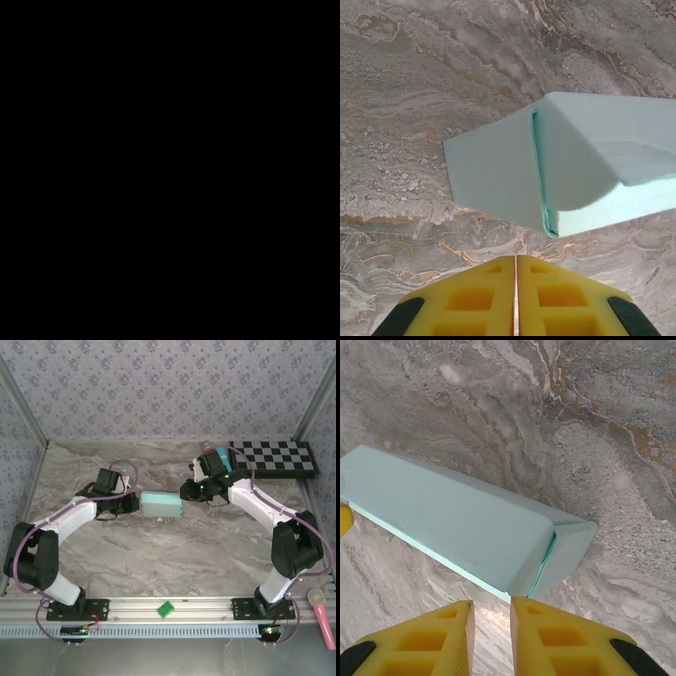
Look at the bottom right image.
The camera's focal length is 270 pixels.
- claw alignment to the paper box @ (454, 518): left by 18 mm, then up by 11 mm
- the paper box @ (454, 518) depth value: 133 mm
